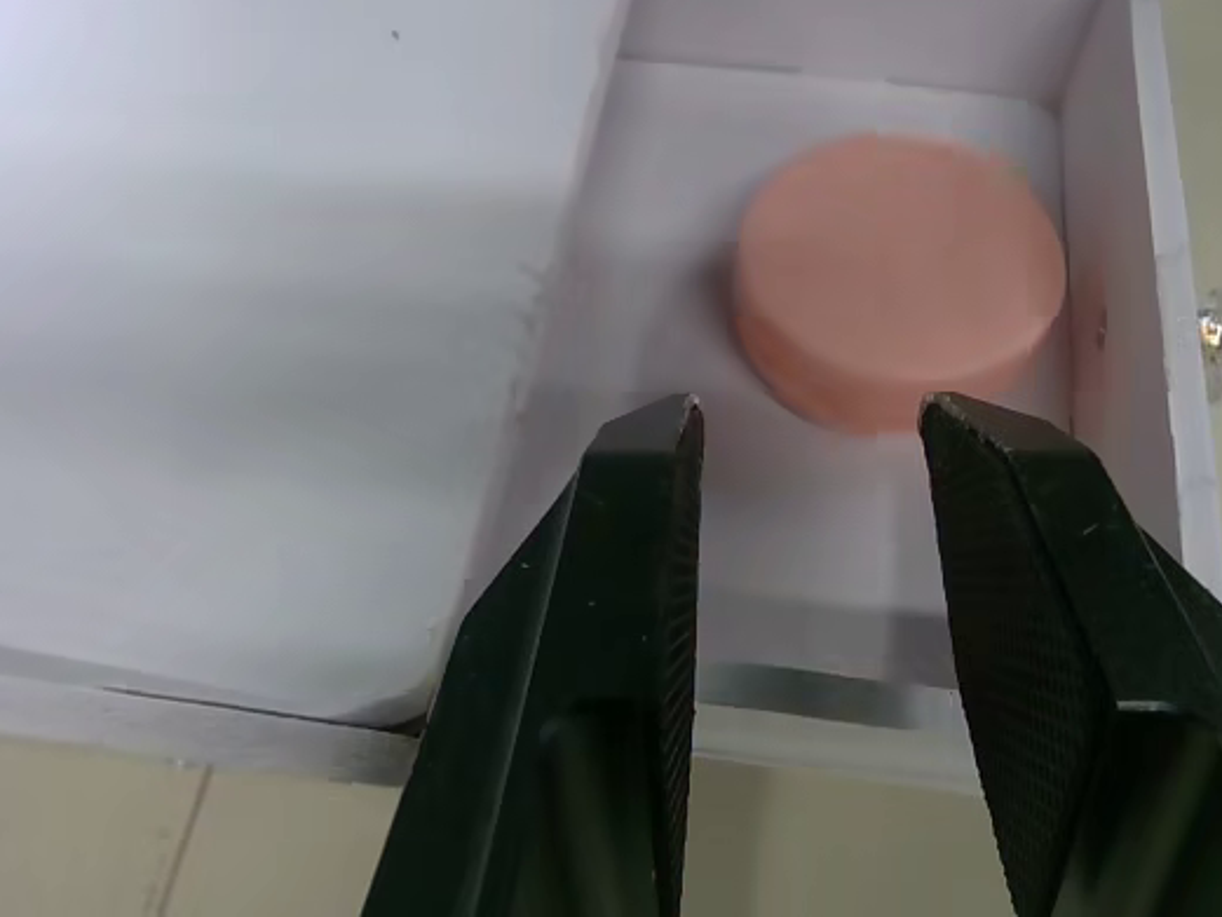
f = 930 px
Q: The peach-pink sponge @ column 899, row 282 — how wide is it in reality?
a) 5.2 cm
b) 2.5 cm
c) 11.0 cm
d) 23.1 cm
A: a) 5.2 cm
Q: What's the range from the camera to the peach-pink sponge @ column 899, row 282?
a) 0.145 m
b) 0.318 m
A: a) 0.145 m
